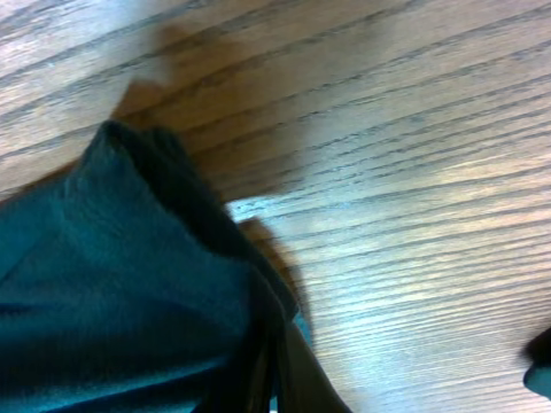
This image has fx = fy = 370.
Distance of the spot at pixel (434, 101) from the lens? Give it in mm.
103 mm from the camera.

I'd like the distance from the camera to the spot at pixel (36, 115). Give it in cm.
10.0 cm, roughly.

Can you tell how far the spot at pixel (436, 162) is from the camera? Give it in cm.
Its depth is about 11.7 cm.

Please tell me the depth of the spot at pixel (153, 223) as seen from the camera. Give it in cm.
11.5 cm.

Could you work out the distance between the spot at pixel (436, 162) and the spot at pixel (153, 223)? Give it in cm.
Around 9.0 cm.

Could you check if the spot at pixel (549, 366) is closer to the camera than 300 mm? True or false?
true

